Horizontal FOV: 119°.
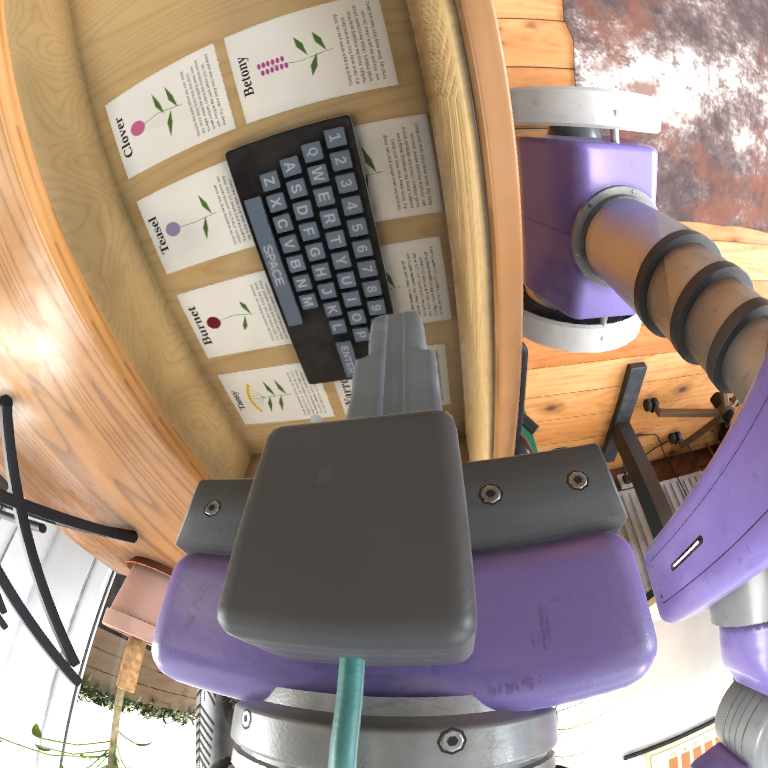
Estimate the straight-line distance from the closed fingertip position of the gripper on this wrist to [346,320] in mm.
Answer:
259

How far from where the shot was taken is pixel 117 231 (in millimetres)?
318

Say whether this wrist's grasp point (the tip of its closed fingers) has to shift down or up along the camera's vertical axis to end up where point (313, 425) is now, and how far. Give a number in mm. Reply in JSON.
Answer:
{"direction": "down", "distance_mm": 25}

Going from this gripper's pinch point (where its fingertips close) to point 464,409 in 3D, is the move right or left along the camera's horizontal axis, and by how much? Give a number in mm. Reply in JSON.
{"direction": "right", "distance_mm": 105}

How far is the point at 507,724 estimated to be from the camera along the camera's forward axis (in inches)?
1.34

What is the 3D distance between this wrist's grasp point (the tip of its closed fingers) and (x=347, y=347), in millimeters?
268

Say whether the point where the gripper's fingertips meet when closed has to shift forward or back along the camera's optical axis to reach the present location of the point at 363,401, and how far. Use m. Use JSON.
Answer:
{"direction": "back", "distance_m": 0.048}

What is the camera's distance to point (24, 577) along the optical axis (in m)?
0.43

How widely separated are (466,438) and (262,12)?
58.5 centimetres

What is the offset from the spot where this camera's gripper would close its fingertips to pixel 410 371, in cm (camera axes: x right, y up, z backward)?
(0.1, -1.5, 4.2)

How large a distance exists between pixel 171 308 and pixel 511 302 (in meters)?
0.42

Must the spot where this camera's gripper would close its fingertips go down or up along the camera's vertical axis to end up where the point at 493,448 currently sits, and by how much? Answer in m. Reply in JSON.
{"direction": "down", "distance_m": 0.067}

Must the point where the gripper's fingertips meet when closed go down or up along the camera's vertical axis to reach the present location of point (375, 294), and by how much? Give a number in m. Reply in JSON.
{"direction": "up", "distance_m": 0.074}

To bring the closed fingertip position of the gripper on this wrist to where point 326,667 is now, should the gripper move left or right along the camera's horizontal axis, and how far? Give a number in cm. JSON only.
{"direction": "left", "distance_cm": 1.6}

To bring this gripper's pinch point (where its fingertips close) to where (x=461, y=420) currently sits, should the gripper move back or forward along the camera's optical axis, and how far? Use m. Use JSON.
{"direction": "forward", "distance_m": 0.362}

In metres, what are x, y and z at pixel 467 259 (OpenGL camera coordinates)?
(0.055, 0.082, -0.229)

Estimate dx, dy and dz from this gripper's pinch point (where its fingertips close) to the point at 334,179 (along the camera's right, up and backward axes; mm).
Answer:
(-53, 172, -149)

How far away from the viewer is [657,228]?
36.7 cm

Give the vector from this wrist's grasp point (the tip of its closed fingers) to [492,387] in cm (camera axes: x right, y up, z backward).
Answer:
(6.1, -2.1, -6.9)
